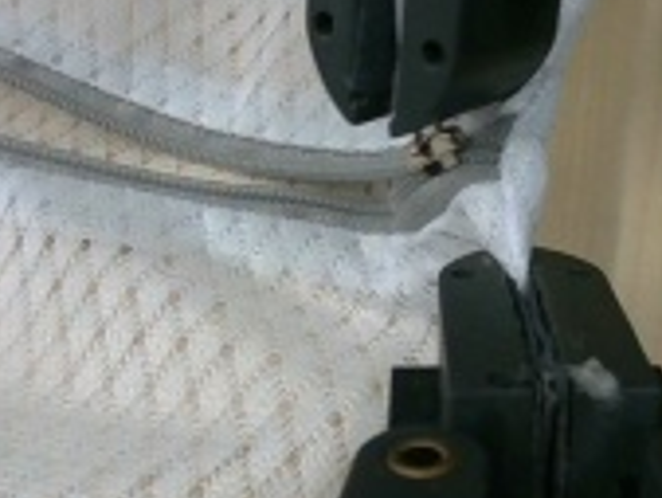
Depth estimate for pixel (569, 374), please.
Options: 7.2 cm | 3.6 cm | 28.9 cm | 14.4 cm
7.2 cm
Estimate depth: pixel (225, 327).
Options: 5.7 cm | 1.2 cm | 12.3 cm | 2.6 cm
12.3 cm
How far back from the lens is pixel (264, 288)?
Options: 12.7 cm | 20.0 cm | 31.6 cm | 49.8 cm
12.7 cm
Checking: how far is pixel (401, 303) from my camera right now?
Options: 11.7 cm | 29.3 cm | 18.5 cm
11.7 cm
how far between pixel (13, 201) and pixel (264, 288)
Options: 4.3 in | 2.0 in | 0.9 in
2.0 in
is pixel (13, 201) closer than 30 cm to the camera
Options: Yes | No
Yes
